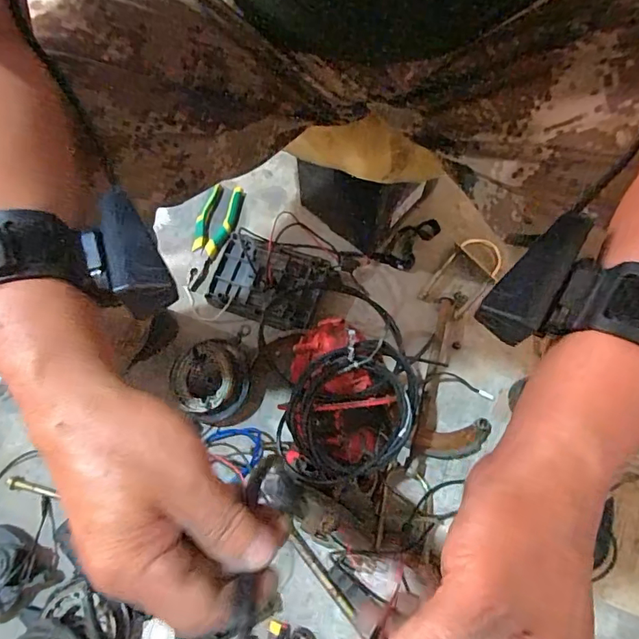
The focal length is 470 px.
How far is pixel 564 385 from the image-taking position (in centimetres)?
22.2

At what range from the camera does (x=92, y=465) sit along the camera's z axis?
192mm

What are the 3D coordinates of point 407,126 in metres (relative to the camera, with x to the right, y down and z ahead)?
(0.084, -0.184, 0.473)

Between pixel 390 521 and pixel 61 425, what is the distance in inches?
20.13

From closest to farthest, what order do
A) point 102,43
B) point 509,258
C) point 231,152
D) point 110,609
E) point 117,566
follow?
point 117,566
point 102,43
point 231,152
point 110,609
point 509,258

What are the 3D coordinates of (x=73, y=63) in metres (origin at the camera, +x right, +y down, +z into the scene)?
(-0.161, -0.165, 0.317)

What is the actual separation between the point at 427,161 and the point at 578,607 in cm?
46.8

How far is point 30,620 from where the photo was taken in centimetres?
59.0

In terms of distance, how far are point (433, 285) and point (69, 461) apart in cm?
64.6

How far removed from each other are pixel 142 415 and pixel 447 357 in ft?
1.918

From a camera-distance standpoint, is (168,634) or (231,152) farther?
(168,634)

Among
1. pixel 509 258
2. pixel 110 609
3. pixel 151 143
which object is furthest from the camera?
pixel 509 258

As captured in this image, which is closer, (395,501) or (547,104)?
(547,104)

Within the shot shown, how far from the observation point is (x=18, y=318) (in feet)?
0.689

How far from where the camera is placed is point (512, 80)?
373mm

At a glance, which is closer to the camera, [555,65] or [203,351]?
[555,65]

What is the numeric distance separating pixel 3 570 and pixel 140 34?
2.067 feet

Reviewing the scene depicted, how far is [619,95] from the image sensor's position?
31.7 cm

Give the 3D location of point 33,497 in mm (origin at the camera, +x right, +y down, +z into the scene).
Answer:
(-410, 256, 641)

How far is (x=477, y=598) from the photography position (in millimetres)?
179

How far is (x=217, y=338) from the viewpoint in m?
0.707

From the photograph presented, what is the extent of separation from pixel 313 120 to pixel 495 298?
0.298m

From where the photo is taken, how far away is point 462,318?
0.743 metres
